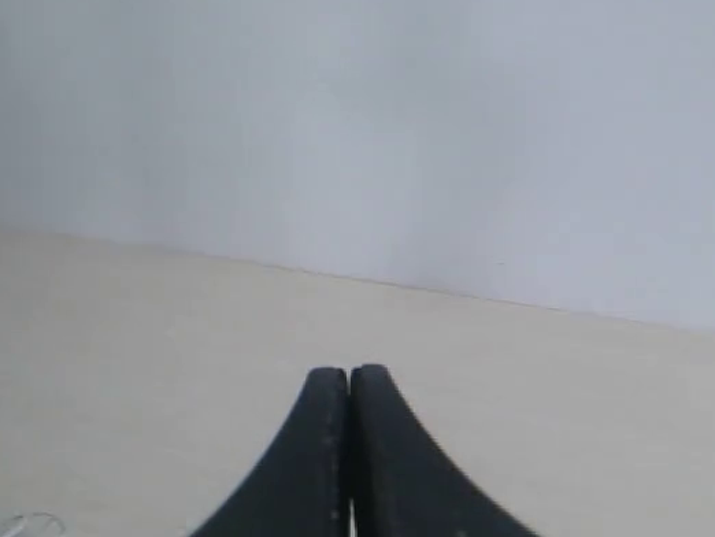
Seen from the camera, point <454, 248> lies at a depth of 69 centimetres.
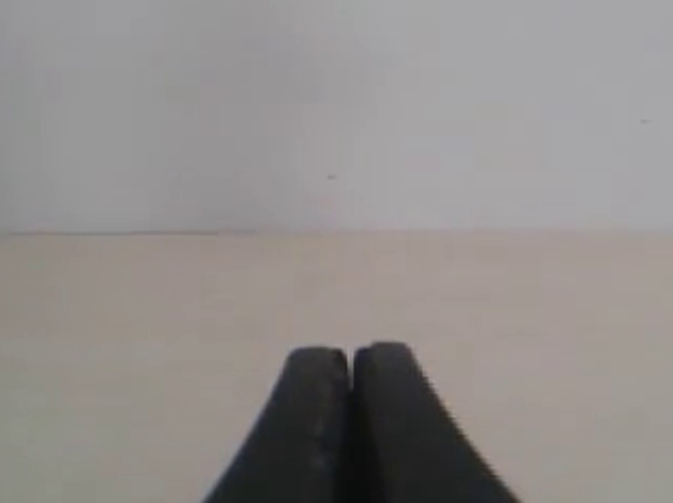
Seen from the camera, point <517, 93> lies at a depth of 69 centimetres.
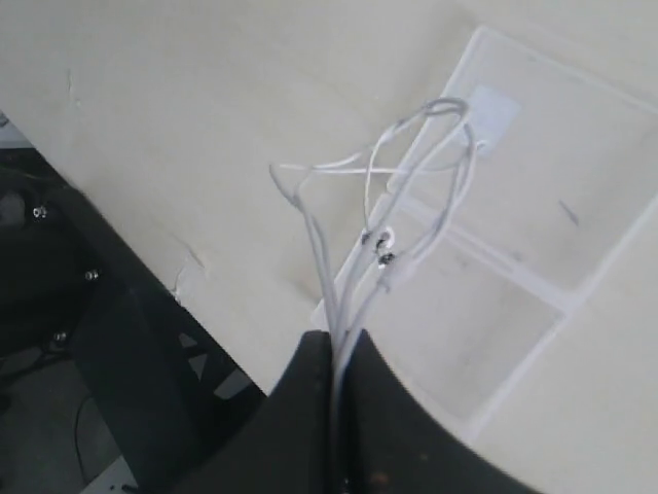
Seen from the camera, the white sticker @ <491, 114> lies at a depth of 26 centimetres.
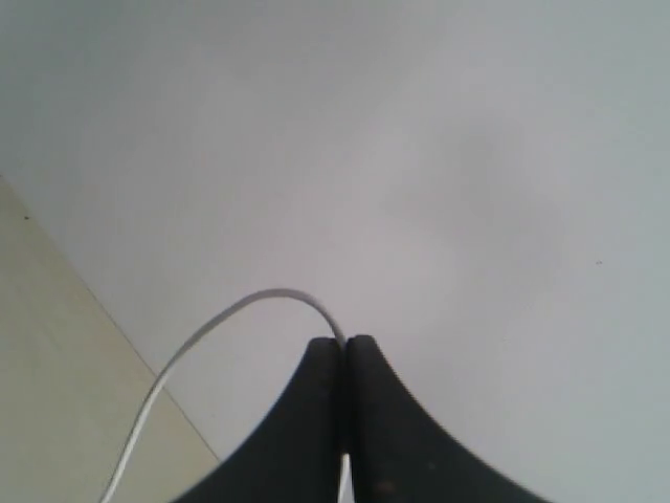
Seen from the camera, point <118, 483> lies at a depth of 63 centimetres.
